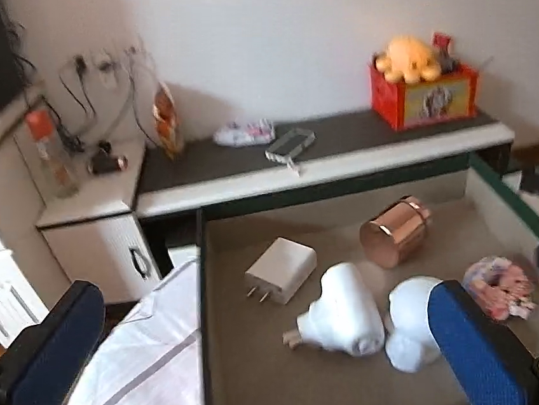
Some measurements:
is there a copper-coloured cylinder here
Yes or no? yes
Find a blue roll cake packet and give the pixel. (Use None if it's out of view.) None
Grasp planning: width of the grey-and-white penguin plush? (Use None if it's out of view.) None
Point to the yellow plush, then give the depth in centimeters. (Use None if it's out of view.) (x=412, y=61), 108.4 centimeters
